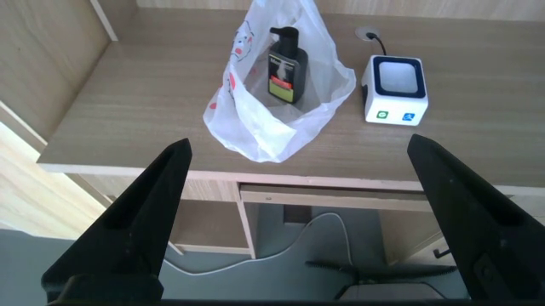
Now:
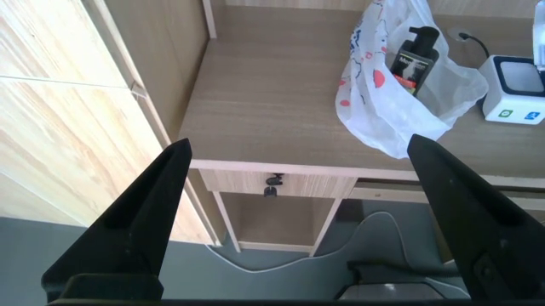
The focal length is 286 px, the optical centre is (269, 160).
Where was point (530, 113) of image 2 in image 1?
[406, 114]
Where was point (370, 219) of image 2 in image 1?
[318, 221]
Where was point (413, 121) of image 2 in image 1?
[262, 125]
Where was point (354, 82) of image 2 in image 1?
[223, 84]
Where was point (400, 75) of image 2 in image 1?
[276, 76]
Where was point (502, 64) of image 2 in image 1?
[382, 64]
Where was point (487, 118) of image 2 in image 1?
[367, 119]
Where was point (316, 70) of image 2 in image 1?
[209, 72]
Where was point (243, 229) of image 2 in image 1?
[181, 232]
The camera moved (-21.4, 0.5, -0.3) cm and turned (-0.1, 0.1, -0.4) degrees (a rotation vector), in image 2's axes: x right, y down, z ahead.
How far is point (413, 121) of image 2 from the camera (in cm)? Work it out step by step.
Same point in image 1: (262, 125)
Lens distortion: small
Without the rotation = (262, 125) rotated by (0.1, -0.1, 0.4) degrees = (262, 124)
Parallax in x = 262 - 413 = -151 px
Pixels from centre = 262 - 269 = -7 px
Depth = (focal length * move right - pixels from centre * move ahead) / parallax = (286 * (-21.4) - (-7) * (-0.3)) / (-151) = (-6120.4 - 2.1) / (-151) = -6122.5 / (-151) = 40.5 cm
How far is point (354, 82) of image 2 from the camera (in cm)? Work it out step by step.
Same point in image 1: (223, 84)
Lens distortion: small
Without the rotation = (223, 84) rotated by (0.1, -0.1, 0.4) degrees = (223, 83)
Parallax in x = 223 - 354 = -131 px
Pixels from centre = 223 - 269 = -46 px
Depth = (focal length * move right - pixels from centre * move ahead) / parallax = (286 * (-21.4) - (-46) * (-0.3)) / (-131) = (-6120.4 - 13.8) / (-131) = -6134.2 / (-131) = 46.8 cm
